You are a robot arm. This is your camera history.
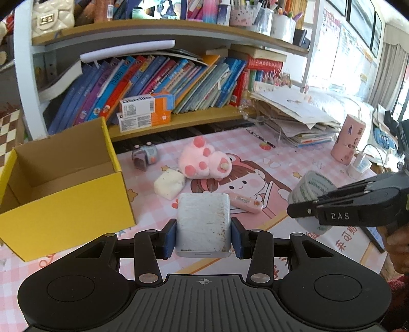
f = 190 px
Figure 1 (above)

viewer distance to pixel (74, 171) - 381 mm
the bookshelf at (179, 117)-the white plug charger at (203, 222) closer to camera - the white plug charger
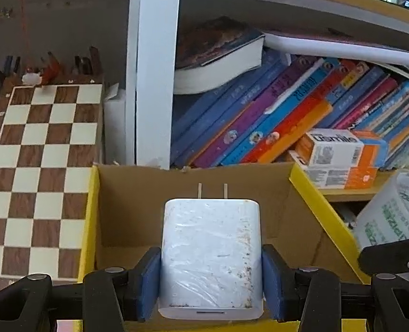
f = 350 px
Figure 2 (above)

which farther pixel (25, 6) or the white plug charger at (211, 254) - pixel (25, 6)
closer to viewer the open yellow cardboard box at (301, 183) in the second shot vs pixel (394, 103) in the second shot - the open yellow cardboard box at (301, 183) in the second shot
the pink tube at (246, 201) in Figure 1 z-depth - 346 mm
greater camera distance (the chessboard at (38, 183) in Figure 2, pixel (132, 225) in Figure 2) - pixel (132, 225) in Figure 2
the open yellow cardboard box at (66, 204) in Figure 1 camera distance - 201 mm
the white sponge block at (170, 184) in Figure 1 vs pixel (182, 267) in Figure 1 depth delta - 97 mm
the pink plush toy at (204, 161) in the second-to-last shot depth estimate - 369 mm
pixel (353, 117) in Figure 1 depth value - 473 mm
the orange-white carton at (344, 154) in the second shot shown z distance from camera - 495 mm
